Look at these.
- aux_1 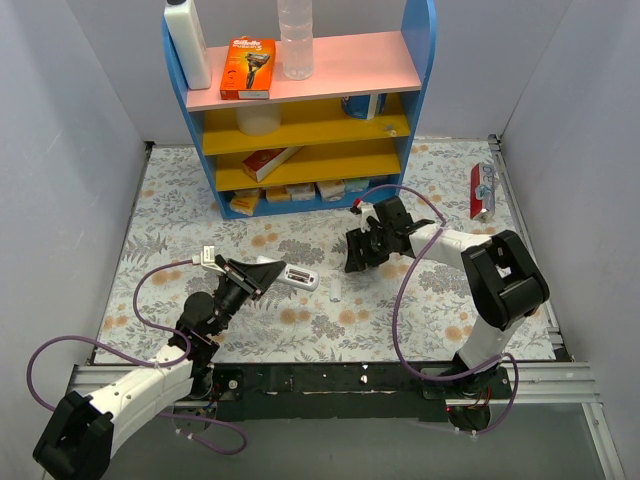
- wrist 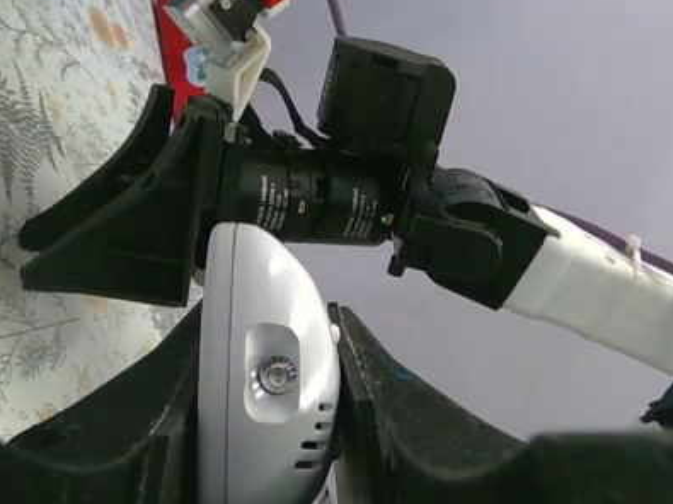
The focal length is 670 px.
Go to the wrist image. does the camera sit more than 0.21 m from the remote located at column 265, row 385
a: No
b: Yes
a
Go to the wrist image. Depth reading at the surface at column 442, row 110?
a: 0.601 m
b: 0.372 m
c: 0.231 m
b
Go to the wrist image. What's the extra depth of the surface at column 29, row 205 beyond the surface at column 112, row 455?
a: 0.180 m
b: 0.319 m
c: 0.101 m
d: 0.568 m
b
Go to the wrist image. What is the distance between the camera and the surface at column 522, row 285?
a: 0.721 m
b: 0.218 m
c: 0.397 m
c
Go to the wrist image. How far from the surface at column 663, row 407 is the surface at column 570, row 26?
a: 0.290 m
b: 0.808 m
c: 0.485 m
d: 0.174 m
c
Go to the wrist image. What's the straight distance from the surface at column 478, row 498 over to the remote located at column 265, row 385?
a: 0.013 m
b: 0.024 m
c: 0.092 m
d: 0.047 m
d
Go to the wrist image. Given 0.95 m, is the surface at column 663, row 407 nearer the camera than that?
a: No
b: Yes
b
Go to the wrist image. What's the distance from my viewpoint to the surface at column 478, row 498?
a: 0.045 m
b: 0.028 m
a
